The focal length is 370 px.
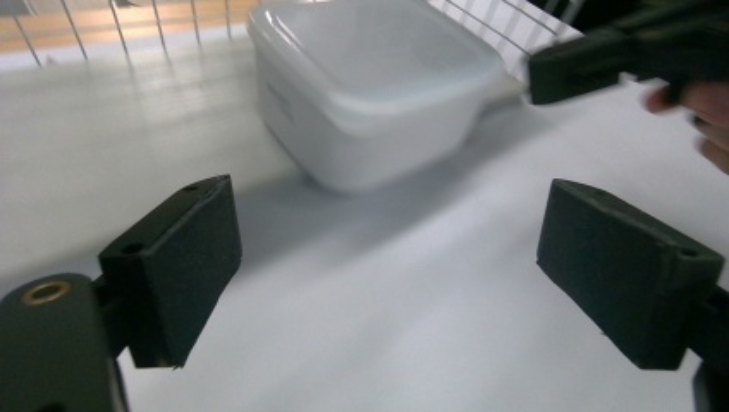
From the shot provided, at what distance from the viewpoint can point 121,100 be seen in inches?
9.02

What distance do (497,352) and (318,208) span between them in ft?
0.405

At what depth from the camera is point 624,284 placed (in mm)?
76

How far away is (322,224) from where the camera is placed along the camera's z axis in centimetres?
21.6

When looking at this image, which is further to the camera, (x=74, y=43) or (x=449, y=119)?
(x=74, y=43)

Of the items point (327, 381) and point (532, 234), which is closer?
point (327, 381)

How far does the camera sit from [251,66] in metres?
0.278

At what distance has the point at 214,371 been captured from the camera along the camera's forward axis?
0.156m

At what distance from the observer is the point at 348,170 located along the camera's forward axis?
0.655 feet

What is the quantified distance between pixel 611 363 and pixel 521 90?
0.228 metres

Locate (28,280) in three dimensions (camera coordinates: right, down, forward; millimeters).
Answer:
(-142, 31, 156)

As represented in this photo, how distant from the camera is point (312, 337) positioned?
17.3 centimetres

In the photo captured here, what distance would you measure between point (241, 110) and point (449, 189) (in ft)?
0.483

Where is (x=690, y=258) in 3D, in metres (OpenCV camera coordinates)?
(0.058, 0.009, 0.066)

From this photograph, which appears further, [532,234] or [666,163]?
[666,163]

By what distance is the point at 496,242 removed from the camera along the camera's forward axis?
0.755 ft

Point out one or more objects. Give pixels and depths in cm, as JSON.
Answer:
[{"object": "container", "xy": [373, 86], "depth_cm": 17.0}]

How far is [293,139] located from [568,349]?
0.607ft
